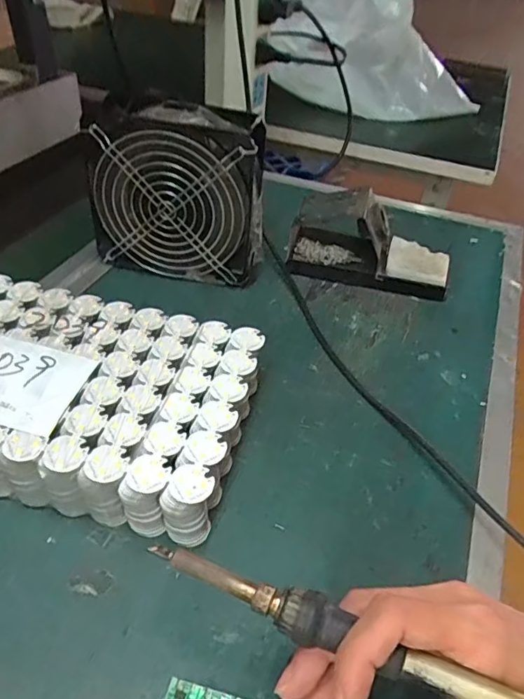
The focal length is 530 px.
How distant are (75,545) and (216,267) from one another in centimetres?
28.0

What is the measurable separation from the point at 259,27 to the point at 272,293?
0.979 ft

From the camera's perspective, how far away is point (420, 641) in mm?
214

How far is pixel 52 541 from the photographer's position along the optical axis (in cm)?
31.8

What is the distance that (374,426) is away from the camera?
0.396m

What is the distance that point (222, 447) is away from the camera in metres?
0.315

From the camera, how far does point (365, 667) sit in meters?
0.207

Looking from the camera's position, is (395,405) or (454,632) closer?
(454,632)

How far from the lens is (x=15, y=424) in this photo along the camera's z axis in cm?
31.6

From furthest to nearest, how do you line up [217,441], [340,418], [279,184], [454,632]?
[279,184] > [340,418] > [217,441] > [454,632]

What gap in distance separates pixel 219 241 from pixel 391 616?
13.93 inches

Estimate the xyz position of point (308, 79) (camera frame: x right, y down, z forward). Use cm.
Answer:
(7.8, -45.4, 89.7)

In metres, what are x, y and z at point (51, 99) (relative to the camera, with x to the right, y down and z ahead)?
(-0.268, -0.319, 0.679)

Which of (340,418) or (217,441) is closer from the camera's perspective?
(217,441)

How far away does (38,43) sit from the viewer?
64.0 centimetres

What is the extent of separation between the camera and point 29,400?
32.9cm

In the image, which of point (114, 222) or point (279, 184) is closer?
point (114, 222)

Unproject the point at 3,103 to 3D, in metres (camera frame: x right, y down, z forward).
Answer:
(-0.338, -0.322, 0.696)

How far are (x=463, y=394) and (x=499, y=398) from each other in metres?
0.035

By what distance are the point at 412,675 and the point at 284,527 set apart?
0.425 ft

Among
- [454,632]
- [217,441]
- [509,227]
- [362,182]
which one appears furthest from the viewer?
[362,182]

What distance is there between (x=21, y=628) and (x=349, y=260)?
0.432 meters

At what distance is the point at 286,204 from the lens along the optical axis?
725mm
